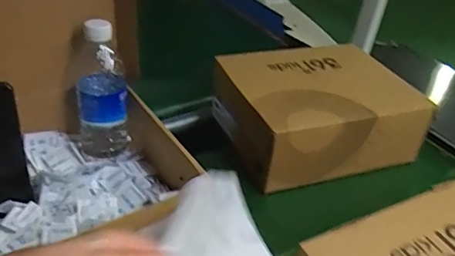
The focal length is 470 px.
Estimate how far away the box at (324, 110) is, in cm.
77.8
